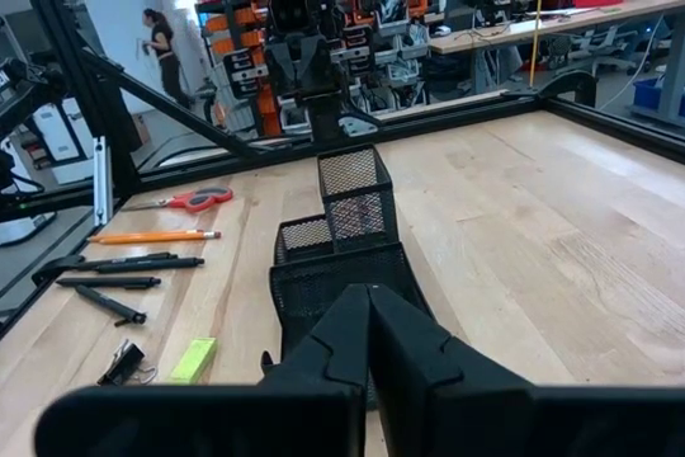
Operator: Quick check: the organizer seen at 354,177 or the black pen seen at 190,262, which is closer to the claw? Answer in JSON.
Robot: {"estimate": "organizer"}
